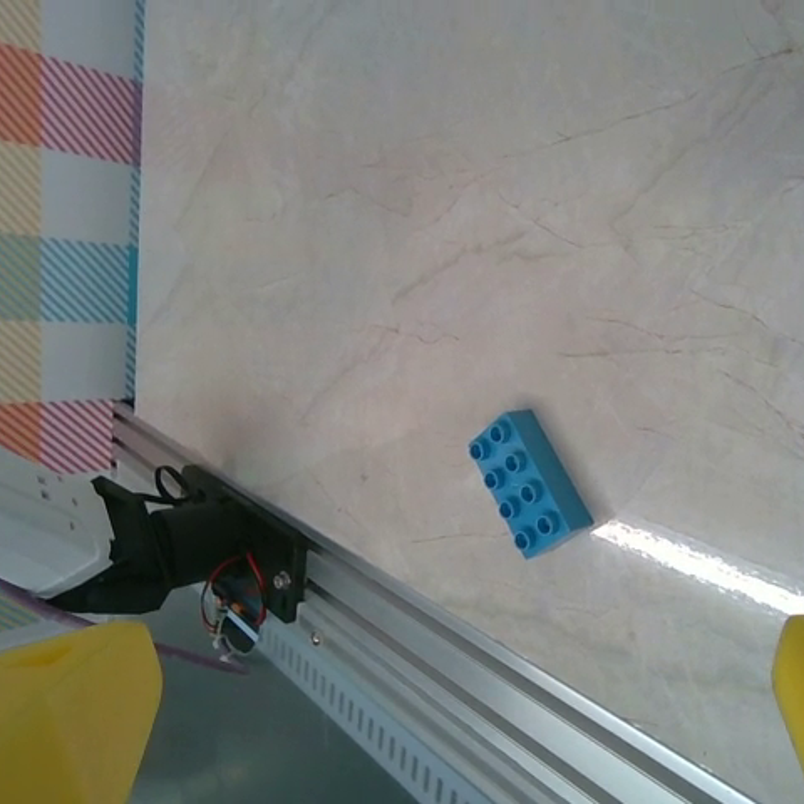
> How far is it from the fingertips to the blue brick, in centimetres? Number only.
21.1
